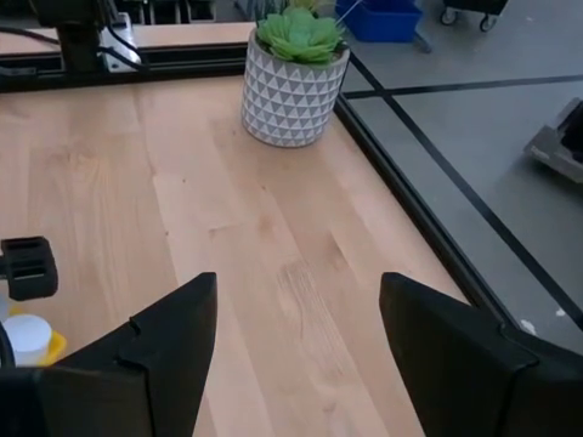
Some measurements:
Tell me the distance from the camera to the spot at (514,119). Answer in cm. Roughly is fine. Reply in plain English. Approximately 242 cm.
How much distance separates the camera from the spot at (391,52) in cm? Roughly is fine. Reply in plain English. I'd say 274 cm.
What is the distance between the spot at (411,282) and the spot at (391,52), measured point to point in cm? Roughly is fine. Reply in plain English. Roughly 295 cm.
